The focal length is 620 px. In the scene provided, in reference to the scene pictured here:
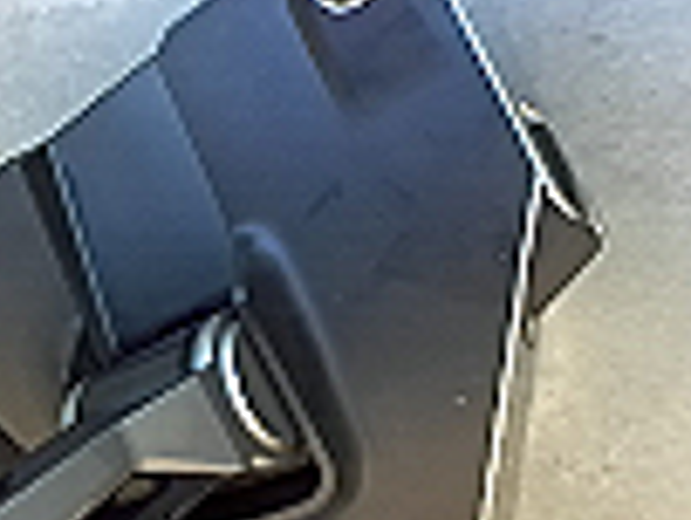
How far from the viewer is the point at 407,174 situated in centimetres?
46.0

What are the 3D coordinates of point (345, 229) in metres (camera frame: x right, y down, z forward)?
(-0.001, -0.023, 0.477)

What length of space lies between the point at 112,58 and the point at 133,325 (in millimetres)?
431

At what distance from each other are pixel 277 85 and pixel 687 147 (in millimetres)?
439

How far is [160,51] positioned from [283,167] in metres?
0.16

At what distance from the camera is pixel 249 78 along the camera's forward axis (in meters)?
0.50

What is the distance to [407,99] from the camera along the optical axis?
456 mm

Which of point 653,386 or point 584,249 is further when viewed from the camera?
point 653,386

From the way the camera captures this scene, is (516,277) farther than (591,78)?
No

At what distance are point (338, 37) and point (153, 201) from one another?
9.13 inches

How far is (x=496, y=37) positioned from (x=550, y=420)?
443 mm

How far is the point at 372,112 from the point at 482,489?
0.28m

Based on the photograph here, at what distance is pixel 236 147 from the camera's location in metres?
0.51

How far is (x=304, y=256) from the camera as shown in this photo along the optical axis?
19.22 inches

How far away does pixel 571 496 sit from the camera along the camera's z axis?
0.77 metres

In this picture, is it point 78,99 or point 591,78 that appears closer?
point 591,78

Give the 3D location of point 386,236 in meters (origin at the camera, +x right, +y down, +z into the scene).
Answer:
(0.029, -0.017, 0.467)

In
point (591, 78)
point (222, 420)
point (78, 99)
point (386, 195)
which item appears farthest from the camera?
point (78, 99)

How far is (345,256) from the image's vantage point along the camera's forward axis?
47.7 centimetres

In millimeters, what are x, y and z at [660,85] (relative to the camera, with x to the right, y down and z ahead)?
(311, -174, 679)

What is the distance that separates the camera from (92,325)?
59.8 cm

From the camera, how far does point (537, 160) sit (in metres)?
0.43

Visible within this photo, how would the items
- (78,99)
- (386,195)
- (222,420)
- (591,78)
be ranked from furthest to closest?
1. (78,99)
2. (591,78)
3. (386,195)
4. (222,420)
